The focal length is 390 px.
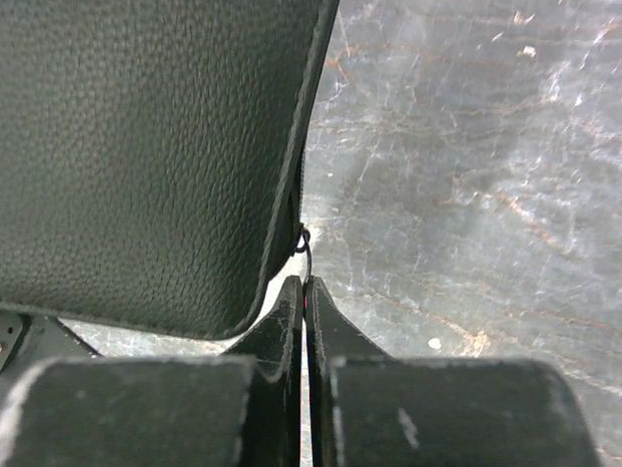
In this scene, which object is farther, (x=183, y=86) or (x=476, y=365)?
(x=183, y=86)

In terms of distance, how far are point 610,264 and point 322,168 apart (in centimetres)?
19.2

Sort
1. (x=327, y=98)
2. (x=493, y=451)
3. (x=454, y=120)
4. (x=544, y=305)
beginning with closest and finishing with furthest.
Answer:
(x=493, y=451)
(x=544, y=305)
(x=454, y=120)
(x=327, y=98)

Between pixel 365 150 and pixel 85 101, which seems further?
pixel 365 150

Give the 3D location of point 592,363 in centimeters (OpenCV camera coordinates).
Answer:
(16.6, 7.6, 22.8)

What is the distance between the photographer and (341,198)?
283mm

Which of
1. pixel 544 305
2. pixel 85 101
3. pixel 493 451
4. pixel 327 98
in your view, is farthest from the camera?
pixel 327 98

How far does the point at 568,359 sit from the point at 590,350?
13 millimetres

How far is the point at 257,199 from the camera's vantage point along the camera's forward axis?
0.353 ft

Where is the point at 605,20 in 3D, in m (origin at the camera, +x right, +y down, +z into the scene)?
(0.188, -0.136, 0.247)

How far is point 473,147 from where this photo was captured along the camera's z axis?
0.857 feet

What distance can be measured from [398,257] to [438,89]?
0.12 metres

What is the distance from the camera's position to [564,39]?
25.2cm

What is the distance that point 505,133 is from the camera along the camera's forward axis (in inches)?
10.09

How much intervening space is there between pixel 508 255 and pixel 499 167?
57 mm

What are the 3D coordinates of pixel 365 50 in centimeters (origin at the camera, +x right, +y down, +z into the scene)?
(4.0, -13.7, 29.1)

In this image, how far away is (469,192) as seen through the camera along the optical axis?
0.848 feet

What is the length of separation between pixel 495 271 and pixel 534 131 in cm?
9.4

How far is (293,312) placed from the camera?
10.7 centimetres

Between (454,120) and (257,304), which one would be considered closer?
(257,304)

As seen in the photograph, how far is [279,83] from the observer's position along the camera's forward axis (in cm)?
10.1

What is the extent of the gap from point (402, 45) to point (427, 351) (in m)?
0.22

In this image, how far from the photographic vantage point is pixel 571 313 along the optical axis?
234 millimetres
